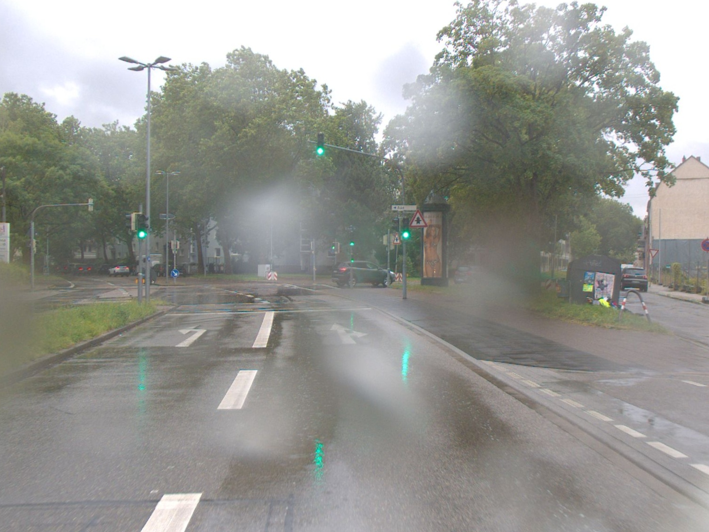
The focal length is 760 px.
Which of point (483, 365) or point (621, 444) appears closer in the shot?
point (621, 444)

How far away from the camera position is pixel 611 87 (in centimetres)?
2623

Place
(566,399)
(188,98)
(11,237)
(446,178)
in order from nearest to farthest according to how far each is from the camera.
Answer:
(566,399)
(446,178)
(11,237)
(188,98)

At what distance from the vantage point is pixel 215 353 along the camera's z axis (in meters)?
13.2

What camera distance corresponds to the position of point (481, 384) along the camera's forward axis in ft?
31.5

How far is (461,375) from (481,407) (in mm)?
2330

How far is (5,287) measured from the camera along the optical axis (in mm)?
49026

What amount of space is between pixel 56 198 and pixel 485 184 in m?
43.7

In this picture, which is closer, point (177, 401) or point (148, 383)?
point (177, 401)

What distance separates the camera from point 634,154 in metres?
29.3

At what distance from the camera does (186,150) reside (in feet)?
223

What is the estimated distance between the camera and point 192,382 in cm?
984

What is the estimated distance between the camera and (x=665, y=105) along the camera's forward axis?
2577 cm

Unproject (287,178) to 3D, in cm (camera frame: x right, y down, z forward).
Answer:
(-634, -786, 7157)

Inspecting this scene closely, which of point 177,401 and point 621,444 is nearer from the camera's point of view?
point 621,444

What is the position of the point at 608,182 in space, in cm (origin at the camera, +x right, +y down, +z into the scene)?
(1065, -333, 3149)

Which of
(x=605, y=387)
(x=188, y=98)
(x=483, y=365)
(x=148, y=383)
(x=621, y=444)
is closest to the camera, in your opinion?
(x=621, y=444)

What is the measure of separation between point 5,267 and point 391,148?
32884 mm

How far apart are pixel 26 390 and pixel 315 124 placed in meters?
58.2

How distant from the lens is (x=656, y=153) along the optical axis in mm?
28520

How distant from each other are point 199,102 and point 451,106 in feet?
156

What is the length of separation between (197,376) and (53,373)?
359 centimetres

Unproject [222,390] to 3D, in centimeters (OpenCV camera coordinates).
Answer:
(-162, 145, 934)
